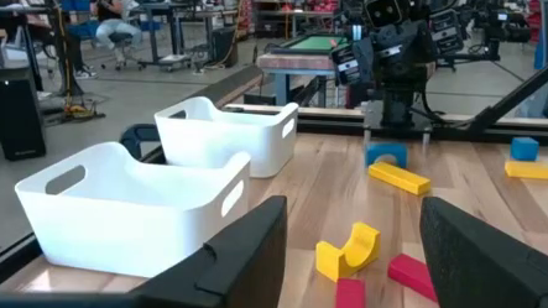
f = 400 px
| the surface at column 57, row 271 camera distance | 406 millimeters |
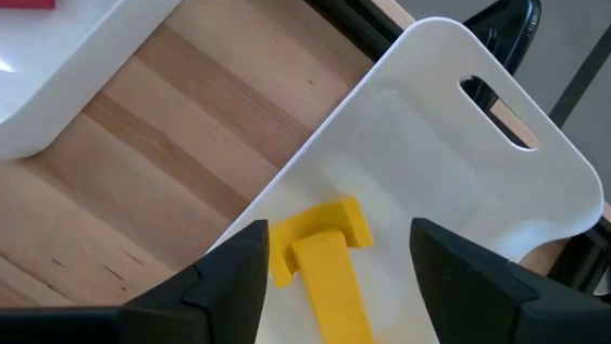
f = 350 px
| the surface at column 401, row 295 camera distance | 244 millimeters |
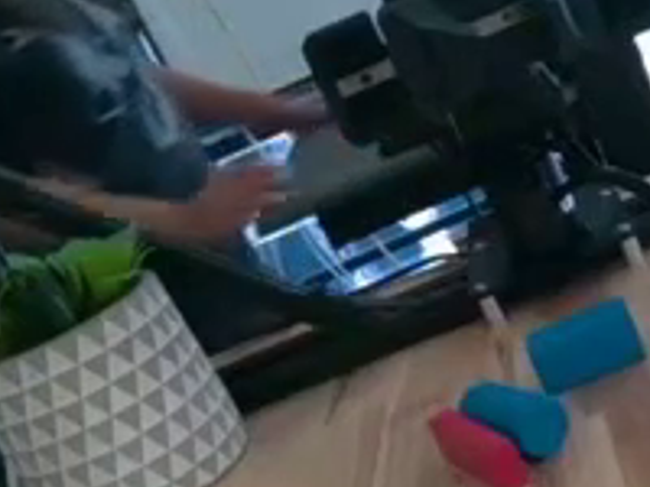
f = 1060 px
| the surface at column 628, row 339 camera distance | 557 millimeters |
